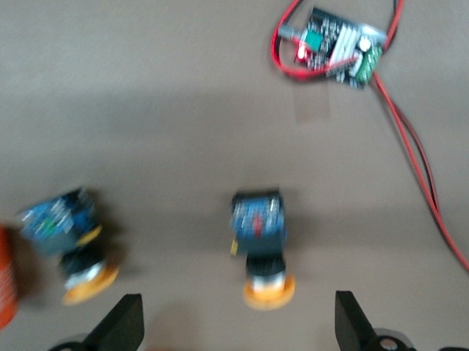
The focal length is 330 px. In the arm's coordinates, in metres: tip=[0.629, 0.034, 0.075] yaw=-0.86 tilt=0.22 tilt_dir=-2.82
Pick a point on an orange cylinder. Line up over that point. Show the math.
Orange cylinder: pixel (3, 306)
Going straight down, the gripper lands at: (253, 242)
Error right in the picture ≈ -0.204 m
Error up in the picture ≈ -0.063 m
Picture right, in the arm's axes = (cos(yaw), sin(yaw)) = (cos(-0.86), sin(-0.86)) = (0.652, -0.758)
Picture up, in the arm's axes = (-sin(yaw), cos(yaw)) = (0.758, 0.652)
Move = error right * picture right + error up * picture up = -0.204 * (0.652, -0.758) + (-0.063) * (0.758, 0.652) = (-0.181, 0.114) m
Goal = tip + move = (0.629, 0.034) + (-0.181, 0.114) = (0.448, 0.148) m
Length of the move = sqrt((-0.181)^2 + 0.114^2) = 0.214 m
Lined up to begin with (within 0.02 m)? 0.214 >= 0.02, so no
